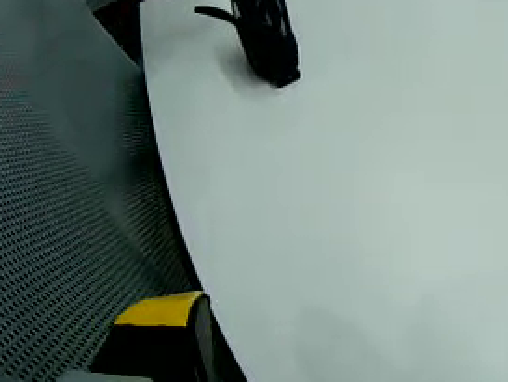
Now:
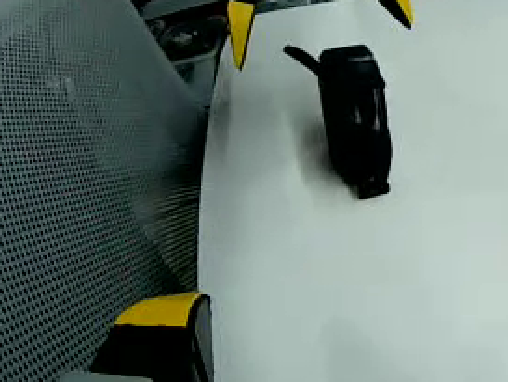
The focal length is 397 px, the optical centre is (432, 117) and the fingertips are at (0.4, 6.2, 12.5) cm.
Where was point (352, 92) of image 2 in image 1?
[261, 4]
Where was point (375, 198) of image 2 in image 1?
[286, 87]
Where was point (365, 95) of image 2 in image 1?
[271, 4]
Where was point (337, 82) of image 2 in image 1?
[248, 4]
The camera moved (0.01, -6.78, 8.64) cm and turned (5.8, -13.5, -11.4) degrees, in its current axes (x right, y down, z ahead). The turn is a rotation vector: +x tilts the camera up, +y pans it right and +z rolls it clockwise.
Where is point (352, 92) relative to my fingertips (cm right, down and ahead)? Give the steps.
Match in image 1: (261, 4)
Lens distortion: too large to triangulate
Depth ≈ 26.6 cm
Right of the camera = (x - centre x) × depth / focal length = (352 - 432) × 26.6 / 397 = -5.4 cm
Down from the camera = (y - centre y) × depth / focal length = (92 - 117) × 26.6 / 397 = -1.7 cm
From the fingertips = (right, down, depth) - fingertips = (-5.4, -1.7, 26.6) - (0.4, 6.2, 12.5) = (-5.8, -7.9, 14.1) cm
Is that point where the fingertips would close? no
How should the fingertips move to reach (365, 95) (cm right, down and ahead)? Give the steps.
Match in image 1: (271, 4)
Lens distortion: too large to triangulate
Depth ≈ 26.8 cm
Right of the camera = (x - centre x) × depth / focal length = (365 - 432) × 26.8 / 397 = -4.5 cm
Down from the camera = (y - centre y) × depth / focal length = (95 - 117) × 26.8 / 397 = -1.5 cm
From the fingertips = (right, down, depth) - fingertips = (-4.5, -1.5, 26.8) - (0.4, 6.2, 12.5) = (-4.9, -7.7, 14.3) cm
Is that point where the fingertips would close? no
